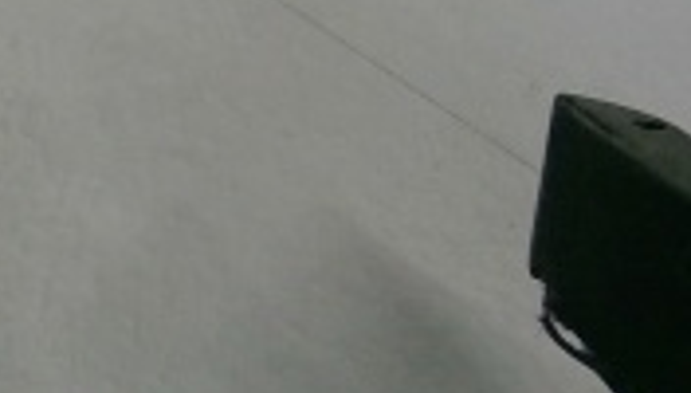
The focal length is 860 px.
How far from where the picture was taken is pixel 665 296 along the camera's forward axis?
3.37 inches

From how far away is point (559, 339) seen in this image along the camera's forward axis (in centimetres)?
13.3

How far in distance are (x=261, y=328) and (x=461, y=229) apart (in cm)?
3.5

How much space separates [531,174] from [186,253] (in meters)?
0.057

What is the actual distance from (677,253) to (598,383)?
0.175ft

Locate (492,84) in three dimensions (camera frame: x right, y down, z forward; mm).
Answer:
(24, -20, 153)

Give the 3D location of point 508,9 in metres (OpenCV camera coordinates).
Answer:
(0.029, -0.034, 0.161)

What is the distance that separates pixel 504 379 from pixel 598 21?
0.070 metres

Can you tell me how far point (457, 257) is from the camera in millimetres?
137

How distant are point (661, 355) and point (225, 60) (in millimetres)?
85

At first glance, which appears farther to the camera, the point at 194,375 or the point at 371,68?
the point at 371,68

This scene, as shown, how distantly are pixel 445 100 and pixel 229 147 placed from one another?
3.8 cm

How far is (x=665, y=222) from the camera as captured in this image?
84 millimetres

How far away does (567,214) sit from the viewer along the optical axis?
98 mm

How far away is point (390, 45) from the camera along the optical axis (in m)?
0.153

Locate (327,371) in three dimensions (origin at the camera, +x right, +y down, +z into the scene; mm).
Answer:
(-3, 24, 125)

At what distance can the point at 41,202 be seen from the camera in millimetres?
128

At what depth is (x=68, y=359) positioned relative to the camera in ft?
0.390

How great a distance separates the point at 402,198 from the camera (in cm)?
14.0
